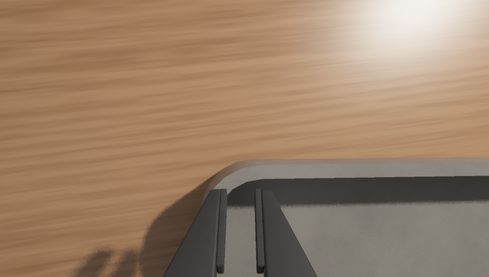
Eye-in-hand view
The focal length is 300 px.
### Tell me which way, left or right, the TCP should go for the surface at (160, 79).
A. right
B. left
B.

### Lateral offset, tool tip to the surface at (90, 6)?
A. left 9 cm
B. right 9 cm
A.

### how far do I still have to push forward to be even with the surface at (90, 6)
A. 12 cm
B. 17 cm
A.

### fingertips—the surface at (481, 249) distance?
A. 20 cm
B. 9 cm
A.

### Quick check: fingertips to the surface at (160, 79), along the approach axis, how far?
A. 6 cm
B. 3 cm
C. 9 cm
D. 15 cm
C.

